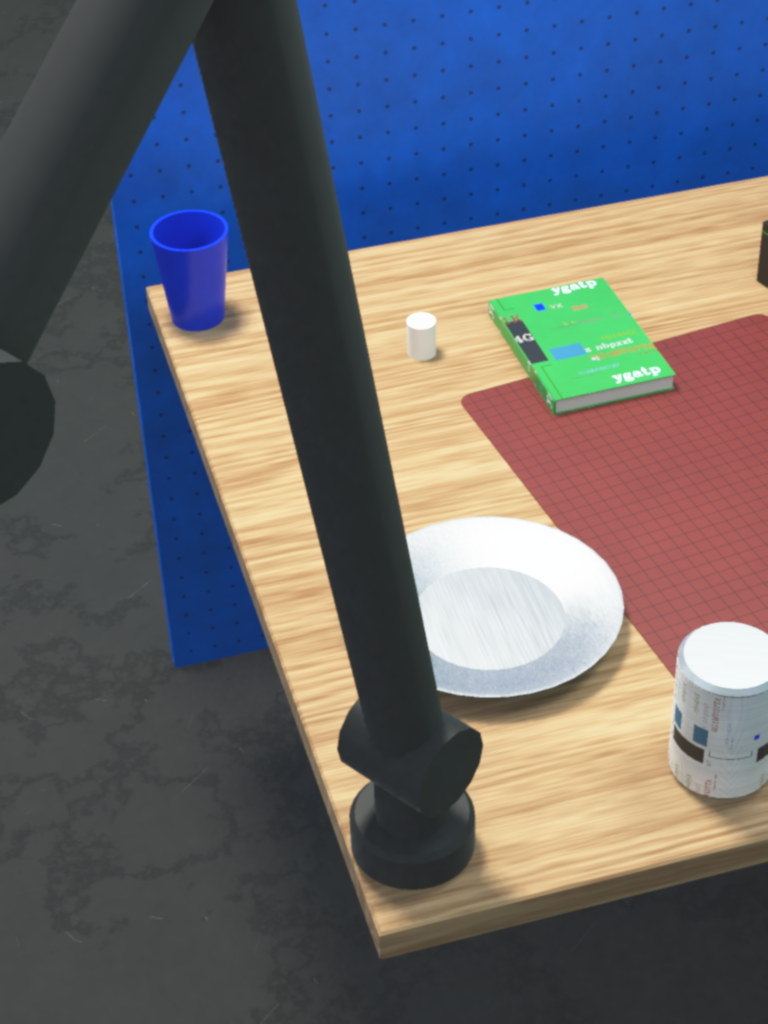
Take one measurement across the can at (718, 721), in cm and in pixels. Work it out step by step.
Real size ~ 12.6 cm
Edge pixels: (718, 623), (718, 798)
Apparent size = 798 - 623 = 175 px
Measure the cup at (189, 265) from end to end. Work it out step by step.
Real size ~ 11.3 cm
Edge pixels: (189, 210), (189, 330)
Apparent size = 330 - 210 = 120 px
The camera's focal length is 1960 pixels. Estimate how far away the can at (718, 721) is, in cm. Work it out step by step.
Depth = focal length * real size / apparent size = 1960 * 12.6 / 175 = 141.1 cm
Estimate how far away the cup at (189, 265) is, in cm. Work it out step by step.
Depth = focal length * real size / apparent size = 1960 * 11.3 / 120 = 184.6 cm
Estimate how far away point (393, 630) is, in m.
1.18
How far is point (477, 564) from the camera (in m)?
1.59
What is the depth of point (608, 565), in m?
1.59
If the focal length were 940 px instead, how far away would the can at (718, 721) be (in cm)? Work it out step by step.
Depth = focal length * real size / apparent size = 940 * 12.6 / 175 = 67.7 cm
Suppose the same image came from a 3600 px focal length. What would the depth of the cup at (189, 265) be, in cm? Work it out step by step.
Depth = focal length * real size / apparent size = 3600 * 11.3 / 120 = 339.0 cm
